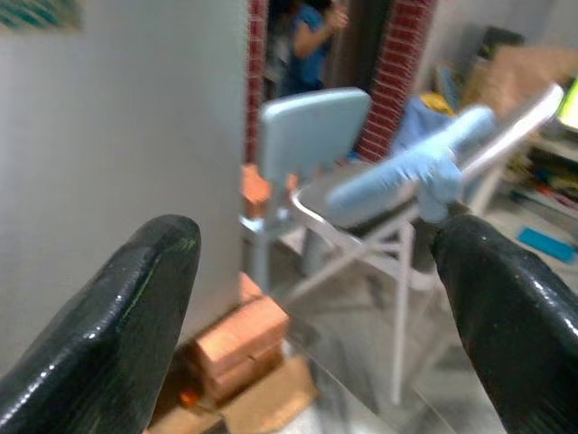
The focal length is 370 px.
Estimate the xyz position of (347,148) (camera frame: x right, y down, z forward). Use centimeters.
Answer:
(16.1, -17.8, 100.0)

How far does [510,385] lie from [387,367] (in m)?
0.98

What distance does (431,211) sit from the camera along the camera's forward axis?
62.0 cm

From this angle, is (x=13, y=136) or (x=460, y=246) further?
(x=13, y=136)

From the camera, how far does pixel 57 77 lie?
38.0cm

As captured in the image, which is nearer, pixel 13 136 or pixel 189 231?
pixel 189 231

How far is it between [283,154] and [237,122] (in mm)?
236

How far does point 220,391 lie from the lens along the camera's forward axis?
795mm

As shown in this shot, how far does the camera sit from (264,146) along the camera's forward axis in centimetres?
77.5

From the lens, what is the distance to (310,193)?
2.937 ft

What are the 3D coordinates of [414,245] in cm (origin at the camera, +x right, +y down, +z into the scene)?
(25.7, 6.4, 73.8)

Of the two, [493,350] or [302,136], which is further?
[302,136]

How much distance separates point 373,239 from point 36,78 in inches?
23.48

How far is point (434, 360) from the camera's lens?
98.4 cm

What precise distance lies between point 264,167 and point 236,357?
1.365ft

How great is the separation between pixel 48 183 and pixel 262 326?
53.9 cm

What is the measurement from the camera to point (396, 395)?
33.78 inches

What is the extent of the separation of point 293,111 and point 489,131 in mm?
406

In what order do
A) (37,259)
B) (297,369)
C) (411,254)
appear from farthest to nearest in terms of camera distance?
1. (297,369)
2. (411,254)
3. (37,259)

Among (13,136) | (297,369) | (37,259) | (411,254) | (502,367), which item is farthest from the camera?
(297,369)

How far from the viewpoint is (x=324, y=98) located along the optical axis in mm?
838

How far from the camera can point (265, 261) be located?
100.3cm

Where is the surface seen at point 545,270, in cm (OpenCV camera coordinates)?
(4.9, 1.1, 6.9)
